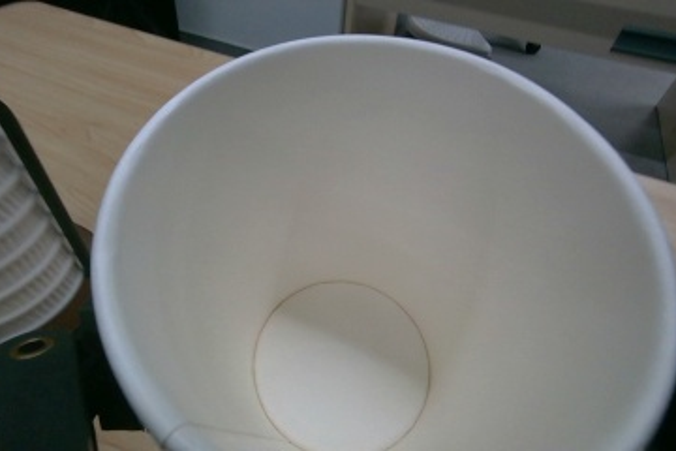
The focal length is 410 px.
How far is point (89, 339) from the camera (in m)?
0.06
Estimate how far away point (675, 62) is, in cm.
104.5
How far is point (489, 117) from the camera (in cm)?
8.9
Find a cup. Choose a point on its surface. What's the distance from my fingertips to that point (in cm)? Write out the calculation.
Where the fingertips would meet: at (345, 249), depth: about 11.2 cm
Cup: at (385, 254), depth: about 13.1 cm
Ahead = object depth - fingertip depth = 13.1 - 11.2 = 1.9 cm
Right of the fingertips: about 1.5 cm
Down from the fingertips: about 0.3 cm
Total distance = sqrt(ahead^2 + right^2 + down^2) = sqrt(1.9^2 + 1.5^2 + 0.3^2) = 2.4 cm
